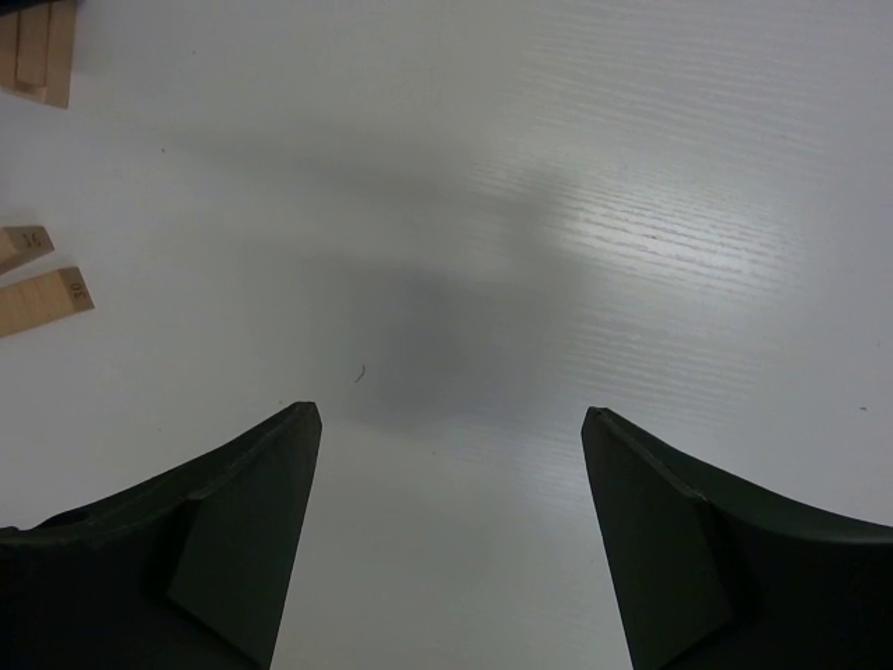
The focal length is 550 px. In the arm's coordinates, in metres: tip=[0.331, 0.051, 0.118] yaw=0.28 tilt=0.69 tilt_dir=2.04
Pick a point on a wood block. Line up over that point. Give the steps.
Wood block: pixel (45, 299)
Going straight down, the gripper lands at: (488, 338)
Offset right in the picture: about -0.240 m
Offset up in the picture: about 0.019 m
Picture right, in the arm's axes = (cos(yaw), sin(yaw)) = (cos(0.28), sin(0.28)) = (0.961, 0.276)
Picture up, in the arm's axes = (-sin(yaw), cos(yaw)) = (-0.276, 0.961)
Move = offset right * picture right + offset up * picture up = -0.240 * (0.961, 0.276) + 0.019 * (-0.276, 0.961) = (-0.236, -0.048) m
Target = tip + move = (0.331, 0.051) + (-0.236, -0.048) = (0.095, 0.003) m
Length of the move = sqrt((-0.236)^2 + (-0.048)^2) = 0.241 m
Lined up already (within 0.02 m)? 0.241 >= 0.02, so no
